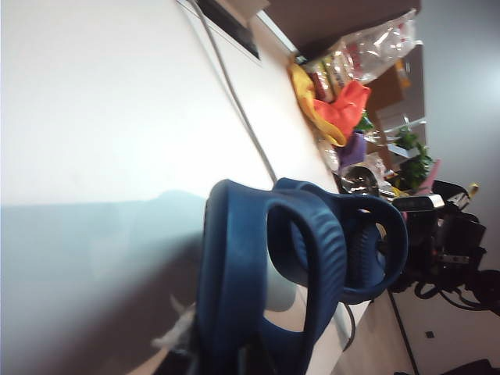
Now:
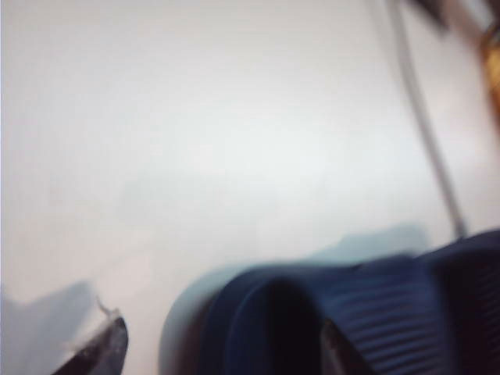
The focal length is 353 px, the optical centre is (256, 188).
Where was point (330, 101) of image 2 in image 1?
[165, 107]
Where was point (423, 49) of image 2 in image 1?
[238, 66]
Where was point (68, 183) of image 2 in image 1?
out of view
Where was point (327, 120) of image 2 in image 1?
[164, 122]
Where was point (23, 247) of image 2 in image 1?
out of view
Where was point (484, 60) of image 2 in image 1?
[290, 78]
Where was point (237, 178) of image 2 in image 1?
[90, 169]
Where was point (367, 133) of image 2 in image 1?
[199, 133]
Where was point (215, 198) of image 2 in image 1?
[72, 186]
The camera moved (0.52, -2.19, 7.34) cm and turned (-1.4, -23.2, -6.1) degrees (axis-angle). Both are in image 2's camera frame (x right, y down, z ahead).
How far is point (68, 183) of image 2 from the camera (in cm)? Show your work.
Match in image 1: out of view, so can't triangulate
Estimated depth ~ 15.3 cm
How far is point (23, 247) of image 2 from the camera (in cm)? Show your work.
Match in image 1: out of view, so can't triangulate
Estimated depth ~ 13.9 cm
